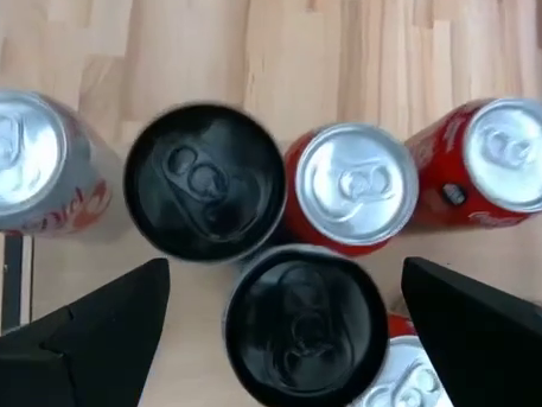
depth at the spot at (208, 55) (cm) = 44.7
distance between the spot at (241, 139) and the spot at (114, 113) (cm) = 34.4
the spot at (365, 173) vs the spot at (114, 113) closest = spot at (365, 173)
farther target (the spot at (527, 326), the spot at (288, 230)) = spot at (288, 230)
